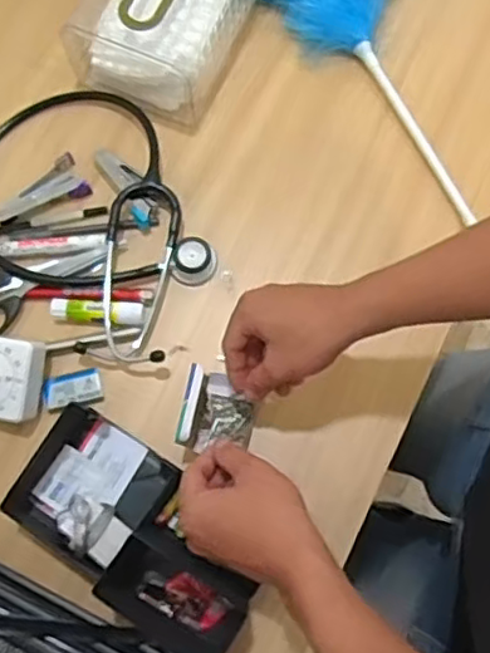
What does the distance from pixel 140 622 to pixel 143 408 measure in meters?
0.174

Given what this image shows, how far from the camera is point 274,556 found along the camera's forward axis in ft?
1.566

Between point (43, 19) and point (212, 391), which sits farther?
point (43, 19)

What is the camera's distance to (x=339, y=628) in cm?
43.2

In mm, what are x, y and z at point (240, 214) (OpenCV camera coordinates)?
(-4, -108, 704)

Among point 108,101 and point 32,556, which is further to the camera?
point 108,101

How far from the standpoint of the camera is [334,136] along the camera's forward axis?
0.709 metres

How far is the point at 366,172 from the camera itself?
70.3 centimetres

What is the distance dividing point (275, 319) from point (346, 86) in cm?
30.5

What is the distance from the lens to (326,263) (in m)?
0.701

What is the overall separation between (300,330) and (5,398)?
0.264 meters

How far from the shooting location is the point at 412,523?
1.183 metres

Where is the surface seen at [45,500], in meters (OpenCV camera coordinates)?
(-0.171, 0.149, 0.634)

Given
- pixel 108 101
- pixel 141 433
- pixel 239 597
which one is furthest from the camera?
pixel 108 101

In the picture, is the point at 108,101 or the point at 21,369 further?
the point at 108,101

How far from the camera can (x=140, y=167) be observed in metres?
0.704

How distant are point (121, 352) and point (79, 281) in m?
0.078

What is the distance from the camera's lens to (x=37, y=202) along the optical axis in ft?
2.263

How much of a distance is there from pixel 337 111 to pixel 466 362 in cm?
27.9

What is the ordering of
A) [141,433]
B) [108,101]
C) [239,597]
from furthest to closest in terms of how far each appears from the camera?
[108,101]
[141,433]
[239,597]

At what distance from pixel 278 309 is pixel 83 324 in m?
0.211

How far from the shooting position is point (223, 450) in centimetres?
56.1

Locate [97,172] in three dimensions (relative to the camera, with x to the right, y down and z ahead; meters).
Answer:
(-0.142, -0.148, 0.703)
